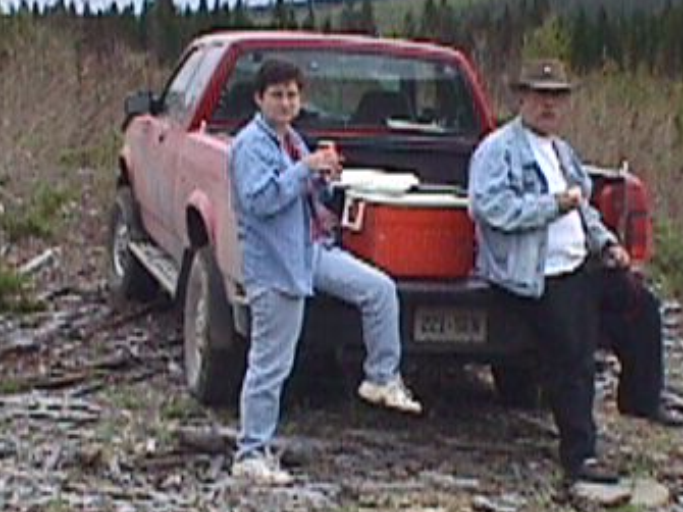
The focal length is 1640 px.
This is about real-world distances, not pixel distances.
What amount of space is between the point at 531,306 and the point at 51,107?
13.1 metres

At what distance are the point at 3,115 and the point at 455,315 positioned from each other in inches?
467

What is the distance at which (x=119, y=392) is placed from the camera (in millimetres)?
8927

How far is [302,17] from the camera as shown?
2307 cm

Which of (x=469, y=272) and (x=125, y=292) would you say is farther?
(x=125, y=292)

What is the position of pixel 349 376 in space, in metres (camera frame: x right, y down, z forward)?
(0.05, 0.67, 9.14)

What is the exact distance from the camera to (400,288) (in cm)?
742

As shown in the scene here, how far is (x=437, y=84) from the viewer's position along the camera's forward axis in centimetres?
962

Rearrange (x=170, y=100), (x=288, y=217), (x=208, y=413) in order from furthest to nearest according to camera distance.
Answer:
(x=170, y=100)
(x=208, y=413)
(x=288, y=217)

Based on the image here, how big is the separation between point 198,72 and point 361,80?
1036 mm

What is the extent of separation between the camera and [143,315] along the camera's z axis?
1107 centimetres

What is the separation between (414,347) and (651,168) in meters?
10.9

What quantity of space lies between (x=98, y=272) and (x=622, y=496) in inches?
279

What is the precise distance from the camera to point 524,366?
870 cm

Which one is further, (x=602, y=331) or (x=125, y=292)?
(x=125, y=292)

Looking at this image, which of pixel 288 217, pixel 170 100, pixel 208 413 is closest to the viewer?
pixel 288 217

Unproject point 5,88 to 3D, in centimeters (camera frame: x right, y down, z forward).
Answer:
(-392, -194, 1937)

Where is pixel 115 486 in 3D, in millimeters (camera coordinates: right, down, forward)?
(-981, 999, 7130)

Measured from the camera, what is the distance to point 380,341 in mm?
7221

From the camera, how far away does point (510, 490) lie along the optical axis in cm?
725

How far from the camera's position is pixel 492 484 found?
289 inches

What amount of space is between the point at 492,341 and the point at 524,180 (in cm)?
86

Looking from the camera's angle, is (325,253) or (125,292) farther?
(125,292)
